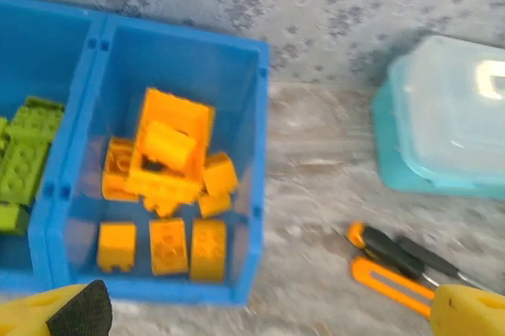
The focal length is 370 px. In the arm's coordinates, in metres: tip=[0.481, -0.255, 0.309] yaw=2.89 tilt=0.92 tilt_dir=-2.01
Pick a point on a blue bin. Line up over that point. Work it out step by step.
Blue bin: pixel (216, 70)
Where the gripper would land: (195, 334)
Offset right in the picture ≈ -0.004 m
Offset up in the picture ≈ 0.247 m
Picture right, in the arm's axes = (cos(yaw), sin(yaw)) = (cos(2.89), sin(2.89)) = (-0.969, 0.249)
Picture up, in the arm's axes = (-sin(yaw), cos(yaw)) = (-0.249, -0.969)
Move = offset right · picture right + offset up · picture up = -0.004 · (-0.969, 0.249) + 0.247 · (-0.249, -0.969) = (-0.058, -0.240) m
Target = tip + move = (0.481, -0.255) + (-0.058, -0.240) = (0.423, -0.495) m
Distance to move = √((-0.058)² + (-0.240)²) = 0.247 m
Already lined up (within 0.02 m)? 0.247 ≥ 0.02, so no
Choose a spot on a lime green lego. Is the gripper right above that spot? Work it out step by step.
Lime green lego: pixel (23, 162)
Where the gripper would land: (195, 334)
Offset right in the picture ≈ -0.176 m
Offset up in the picture ≈ 0.146 m
Picture right, in the arm's axes = (cos(yaw), sin(yaw)) = (cos(2.89), sin(2.89)) = (-0.969, 0.249)
Picture up, in the arm's axes = (-sin(yaw), cos(yaw)) = (-0.249, -0.969)
Move = offset right · picture right + offset up · picture up = -0.176 · (-0.969, 0.249) + 0.146 · (-0.249, -0.969) = (0.134, -0.185) m
Target = tip + move = (0.481, -0.255) + (0.134, -0.185) = (0.615, -0.440) m
Distance to move = √(0.134² + (-0.185)²) = 0.228 m
Lined up (within 0.02 m)? 0.228 ≥ 0.02, so no
